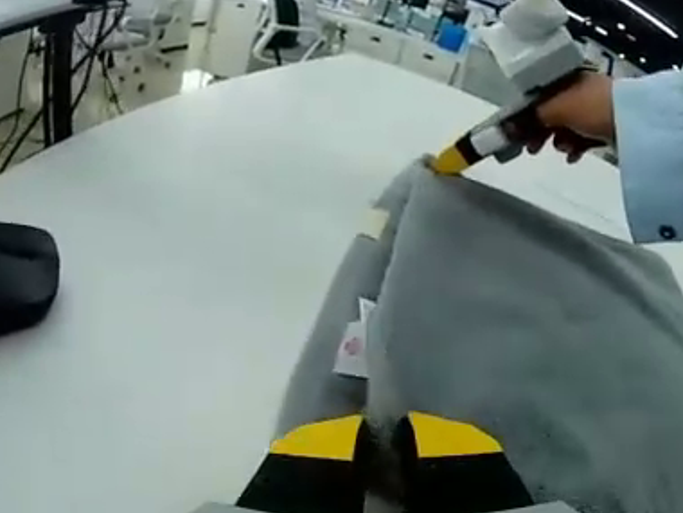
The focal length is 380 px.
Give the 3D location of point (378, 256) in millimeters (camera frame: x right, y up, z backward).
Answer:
(23, 0, -244)

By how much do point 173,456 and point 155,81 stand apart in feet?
10.527

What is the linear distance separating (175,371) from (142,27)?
10.211ft

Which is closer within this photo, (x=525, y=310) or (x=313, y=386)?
(x=313, y=386)

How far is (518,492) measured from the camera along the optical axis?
6.5 centimetres

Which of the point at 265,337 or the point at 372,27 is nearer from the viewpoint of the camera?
the point at 265,337

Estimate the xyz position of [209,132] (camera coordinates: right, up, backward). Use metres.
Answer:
(-0.129, 0.115, -0.335)

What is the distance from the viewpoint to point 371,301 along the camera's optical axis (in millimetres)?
203

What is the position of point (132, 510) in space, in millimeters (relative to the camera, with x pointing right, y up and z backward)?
(-77, -87, -96)

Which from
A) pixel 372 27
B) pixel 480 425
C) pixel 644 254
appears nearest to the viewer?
pixel 480 425

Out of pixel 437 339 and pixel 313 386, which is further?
pixel 437 339

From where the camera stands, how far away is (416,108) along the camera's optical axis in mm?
616

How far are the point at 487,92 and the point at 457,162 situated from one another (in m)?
2.254

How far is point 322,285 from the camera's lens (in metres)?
0.213

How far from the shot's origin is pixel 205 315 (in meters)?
0.175

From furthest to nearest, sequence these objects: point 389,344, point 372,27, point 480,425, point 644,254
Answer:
point 372,27 → point 644,254 → point 389,344 → point 480,425

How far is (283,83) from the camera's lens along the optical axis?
20.77 inches

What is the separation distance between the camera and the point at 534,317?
21.0 centimetres

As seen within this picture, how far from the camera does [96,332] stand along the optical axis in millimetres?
148

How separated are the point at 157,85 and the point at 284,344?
3.050 m

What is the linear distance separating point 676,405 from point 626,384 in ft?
0.183

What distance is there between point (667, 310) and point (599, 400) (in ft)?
0.610

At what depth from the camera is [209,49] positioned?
2958mm
